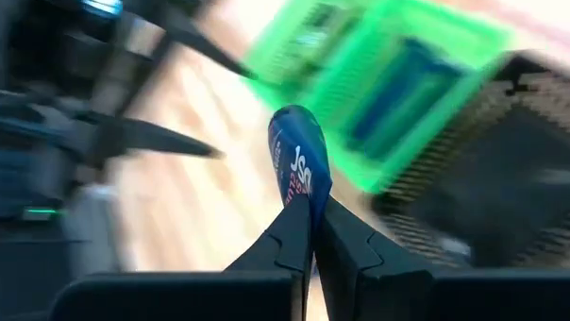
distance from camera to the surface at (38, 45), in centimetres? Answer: ~16.4 centimetres
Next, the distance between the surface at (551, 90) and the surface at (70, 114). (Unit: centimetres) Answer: ~31.8 centimetres
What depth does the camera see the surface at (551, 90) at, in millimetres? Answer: ~208 millimetres
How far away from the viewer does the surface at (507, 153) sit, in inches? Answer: ~9.5 inches
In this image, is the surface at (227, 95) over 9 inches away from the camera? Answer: yes
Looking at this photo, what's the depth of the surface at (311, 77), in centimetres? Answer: ~34.3 centimetres
